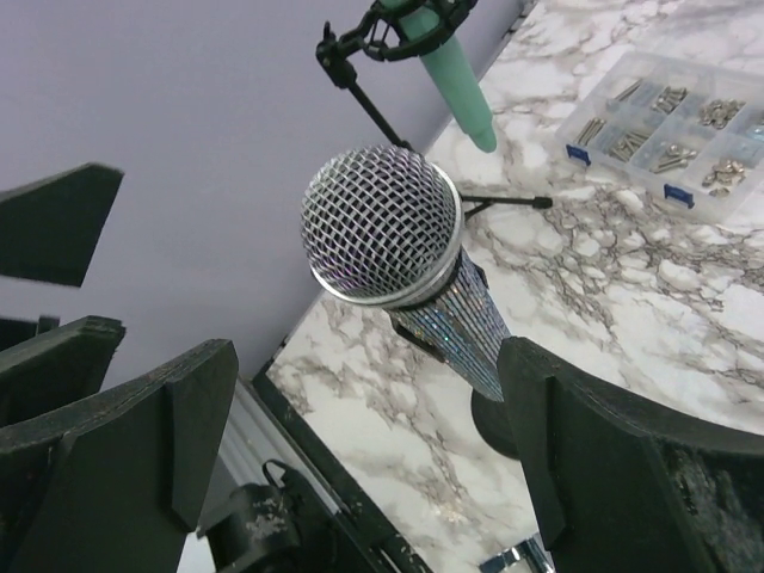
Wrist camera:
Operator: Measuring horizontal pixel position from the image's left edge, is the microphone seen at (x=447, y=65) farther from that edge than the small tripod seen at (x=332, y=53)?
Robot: yes
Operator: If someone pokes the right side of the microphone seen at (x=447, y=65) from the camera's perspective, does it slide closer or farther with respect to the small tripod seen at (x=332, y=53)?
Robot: closer
